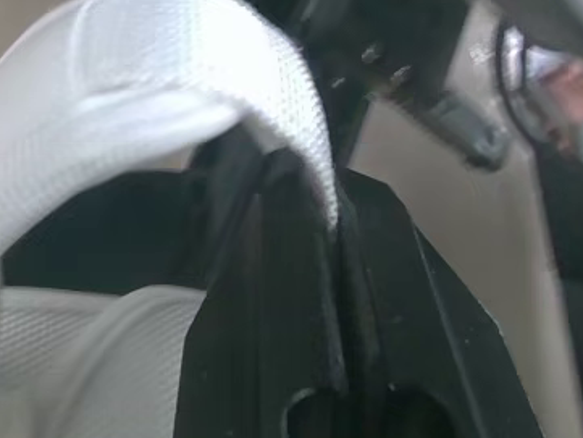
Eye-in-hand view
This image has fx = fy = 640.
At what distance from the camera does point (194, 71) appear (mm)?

67 mm

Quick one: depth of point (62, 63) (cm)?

6.7 cm

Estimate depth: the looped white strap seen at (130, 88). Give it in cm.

6.6 cm

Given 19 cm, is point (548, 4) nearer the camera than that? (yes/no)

yes

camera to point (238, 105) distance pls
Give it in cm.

7.0 cm

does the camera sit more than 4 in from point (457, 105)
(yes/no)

yes

